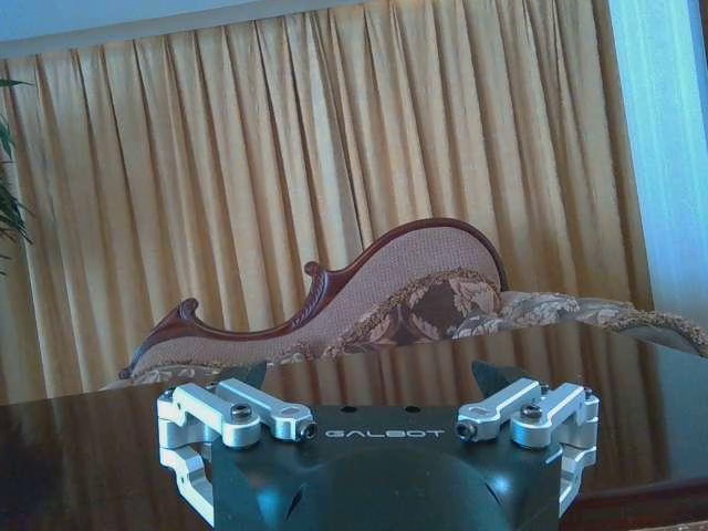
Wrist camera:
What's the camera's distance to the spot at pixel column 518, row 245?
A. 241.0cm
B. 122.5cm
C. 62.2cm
A. 241.0cm
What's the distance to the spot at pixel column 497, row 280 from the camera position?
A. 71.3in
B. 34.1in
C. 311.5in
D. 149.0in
A. 71.3in
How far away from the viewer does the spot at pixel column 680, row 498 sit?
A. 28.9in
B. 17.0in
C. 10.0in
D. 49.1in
C. 10.0in
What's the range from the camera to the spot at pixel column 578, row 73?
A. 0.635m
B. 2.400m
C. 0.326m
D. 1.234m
B. 2.400m
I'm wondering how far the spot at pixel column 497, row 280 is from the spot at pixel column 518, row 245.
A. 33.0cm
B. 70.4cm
B. 70.4cm
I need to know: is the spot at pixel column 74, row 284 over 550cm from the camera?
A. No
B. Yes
A. No
